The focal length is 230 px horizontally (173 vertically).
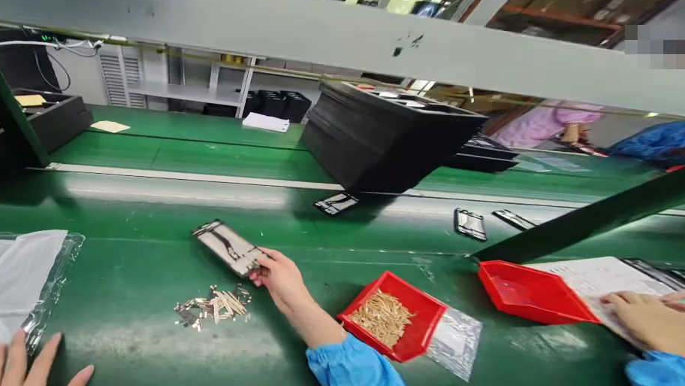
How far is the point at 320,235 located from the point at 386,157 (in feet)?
1.213

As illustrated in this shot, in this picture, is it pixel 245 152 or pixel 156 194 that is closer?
pixel 156 194

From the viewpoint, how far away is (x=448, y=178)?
1363 millimetres

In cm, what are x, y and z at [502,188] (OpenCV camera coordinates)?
(62.2, -1.0, 147.0)

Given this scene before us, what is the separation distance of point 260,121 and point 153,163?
69.6 centimetres

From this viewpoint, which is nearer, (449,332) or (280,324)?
(280,324)

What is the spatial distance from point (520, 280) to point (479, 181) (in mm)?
798

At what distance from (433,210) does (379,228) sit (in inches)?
11.81

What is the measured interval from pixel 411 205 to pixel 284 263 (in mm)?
665

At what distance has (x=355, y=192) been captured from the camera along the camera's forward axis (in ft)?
2.913

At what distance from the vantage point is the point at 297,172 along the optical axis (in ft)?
2.923

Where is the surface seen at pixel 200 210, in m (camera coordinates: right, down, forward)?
(-0.329, 0.051, 0.514)

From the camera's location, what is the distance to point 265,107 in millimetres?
2308

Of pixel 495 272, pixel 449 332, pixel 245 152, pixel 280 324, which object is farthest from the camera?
pixel 245 152

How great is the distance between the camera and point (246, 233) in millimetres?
517

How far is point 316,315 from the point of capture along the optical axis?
1.093 feet

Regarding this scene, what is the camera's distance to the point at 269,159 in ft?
2.917

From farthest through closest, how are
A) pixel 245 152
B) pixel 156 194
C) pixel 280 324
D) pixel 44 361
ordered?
1. pixel 245 152
2. pixel 156 194
3. pixel 280 324
4. pixel 44 361

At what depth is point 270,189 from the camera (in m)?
0.720

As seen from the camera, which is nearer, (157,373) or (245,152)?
(157,373)

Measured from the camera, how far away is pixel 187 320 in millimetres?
292

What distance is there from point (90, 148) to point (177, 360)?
81.3 cm

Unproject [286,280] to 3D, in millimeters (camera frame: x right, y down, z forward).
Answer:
(-75, 176, 352)
